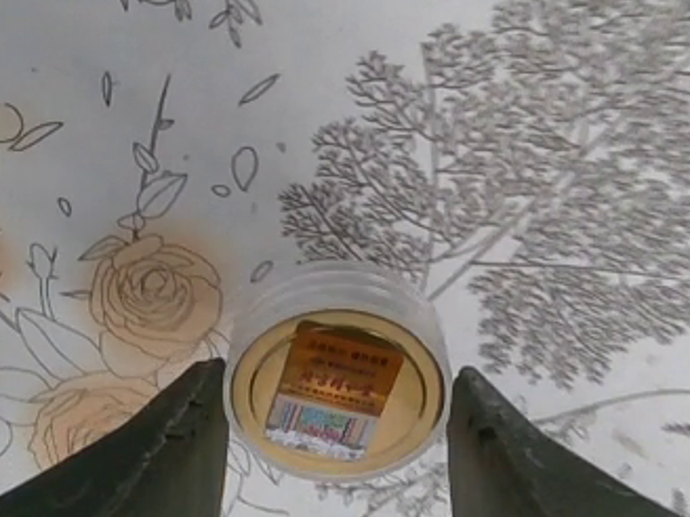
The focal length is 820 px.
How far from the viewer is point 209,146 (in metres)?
0.152

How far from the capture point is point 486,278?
0.550 ft

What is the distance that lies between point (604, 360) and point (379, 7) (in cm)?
9.1

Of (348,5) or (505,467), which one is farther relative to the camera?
(348,5)

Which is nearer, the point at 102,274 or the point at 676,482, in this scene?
the point at 102,274

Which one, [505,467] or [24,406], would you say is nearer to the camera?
[505,467]

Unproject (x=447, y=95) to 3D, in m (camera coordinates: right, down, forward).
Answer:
(0.018, -0.029, 0.149)

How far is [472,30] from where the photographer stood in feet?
0.473

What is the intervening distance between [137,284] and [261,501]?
0.064 meters

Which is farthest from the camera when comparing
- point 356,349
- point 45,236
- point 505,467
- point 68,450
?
point 68,450

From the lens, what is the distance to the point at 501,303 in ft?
0.561

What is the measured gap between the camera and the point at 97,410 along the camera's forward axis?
0.178 m

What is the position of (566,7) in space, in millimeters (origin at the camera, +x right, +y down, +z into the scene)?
(39, -44, 143)

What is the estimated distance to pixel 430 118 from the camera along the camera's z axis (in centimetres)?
15.1

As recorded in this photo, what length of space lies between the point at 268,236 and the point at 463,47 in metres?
0.051

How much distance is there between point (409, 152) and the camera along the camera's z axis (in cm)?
15.4

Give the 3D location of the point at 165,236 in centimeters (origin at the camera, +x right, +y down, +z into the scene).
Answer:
(-3.5, -0.4, 16.0)

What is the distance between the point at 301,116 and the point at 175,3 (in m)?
0.029

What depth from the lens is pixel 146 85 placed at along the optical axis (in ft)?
0.478

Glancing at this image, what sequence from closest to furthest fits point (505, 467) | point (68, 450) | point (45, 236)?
point (505, 467), point (45, 236), point (68, 450)

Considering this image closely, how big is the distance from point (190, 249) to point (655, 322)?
0.099 metres

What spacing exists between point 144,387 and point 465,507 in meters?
0.082

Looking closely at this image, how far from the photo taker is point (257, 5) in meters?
0.140
